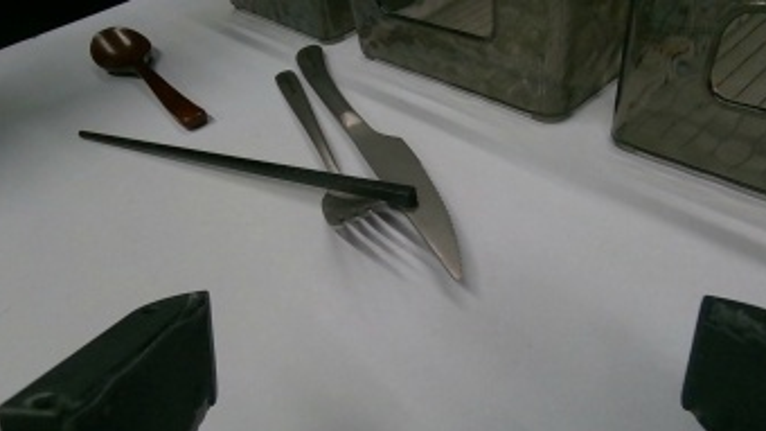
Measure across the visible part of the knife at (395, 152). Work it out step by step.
True span: about 1.9 cm
Endpoints: (374, 168), (407, 144)
Span in the image = sqrt((407 - 374)^2 + (168 - 144)^2) = 41 px
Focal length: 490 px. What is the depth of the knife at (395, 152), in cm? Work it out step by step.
Distance = focal length * true span / span in the image = 490 * 1.9 / 41 = 22.7 cm
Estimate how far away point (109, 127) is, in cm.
30.8
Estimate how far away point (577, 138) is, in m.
0.211
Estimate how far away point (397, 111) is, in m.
0.254
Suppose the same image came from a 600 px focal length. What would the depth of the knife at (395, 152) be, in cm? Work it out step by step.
Distance = focal length * true span / span in the image = 600 * 1.9 / 41 = 27.8 cm
